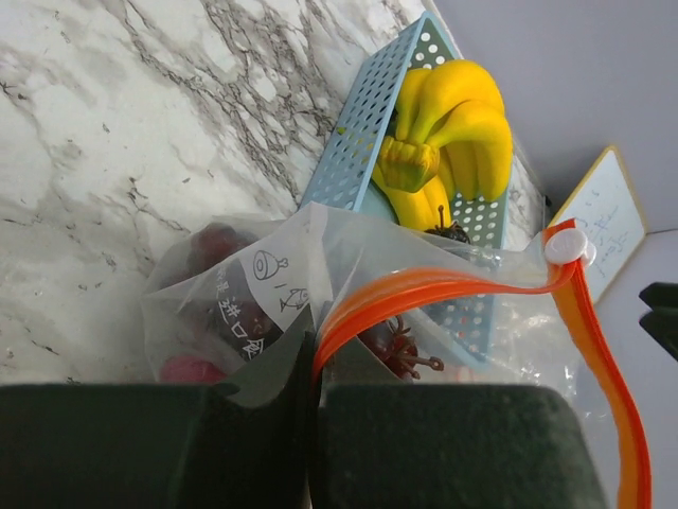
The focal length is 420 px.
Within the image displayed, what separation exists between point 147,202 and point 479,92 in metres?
0.29

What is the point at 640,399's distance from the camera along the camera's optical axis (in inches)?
30.22

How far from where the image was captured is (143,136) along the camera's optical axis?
261 mm

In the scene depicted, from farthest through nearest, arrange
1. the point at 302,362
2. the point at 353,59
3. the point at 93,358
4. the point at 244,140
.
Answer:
the point at 353,59 → the point at 244,140 → the point at 93,358 → the point at 302,362

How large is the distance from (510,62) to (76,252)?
2.247 ft

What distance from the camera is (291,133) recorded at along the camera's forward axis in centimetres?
35.6

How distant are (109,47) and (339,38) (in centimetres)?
24.3

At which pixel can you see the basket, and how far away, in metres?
(366,133), 0.336 metres

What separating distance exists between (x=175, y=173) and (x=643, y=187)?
89.1cm

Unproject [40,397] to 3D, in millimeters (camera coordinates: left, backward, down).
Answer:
(24, -33, 11)

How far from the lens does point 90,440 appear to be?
0.03m

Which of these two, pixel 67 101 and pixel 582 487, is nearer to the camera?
pixel 582 487

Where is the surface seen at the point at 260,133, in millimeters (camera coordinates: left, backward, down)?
(66, -331, -101)

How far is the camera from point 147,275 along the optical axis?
0.821ft

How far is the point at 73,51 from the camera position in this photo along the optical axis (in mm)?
239

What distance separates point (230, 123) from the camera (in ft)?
1.02

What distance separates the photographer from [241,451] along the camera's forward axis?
43mm

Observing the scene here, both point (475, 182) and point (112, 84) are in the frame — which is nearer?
point (112, 84)
